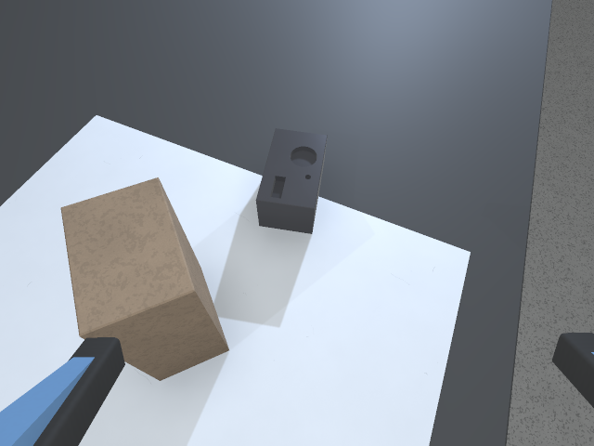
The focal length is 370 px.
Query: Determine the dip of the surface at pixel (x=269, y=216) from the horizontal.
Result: 90°
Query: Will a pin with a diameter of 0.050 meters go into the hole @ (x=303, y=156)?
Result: no
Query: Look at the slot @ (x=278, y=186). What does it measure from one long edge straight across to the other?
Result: 0.010 meters
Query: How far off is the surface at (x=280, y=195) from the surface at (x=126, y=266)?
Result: 0.163 meters
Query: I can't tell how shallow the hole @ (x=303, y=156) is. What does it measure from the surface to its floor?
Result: 0.006 meters
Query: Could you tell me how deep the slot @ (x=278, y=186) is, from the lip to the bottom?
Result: 0.007 meters
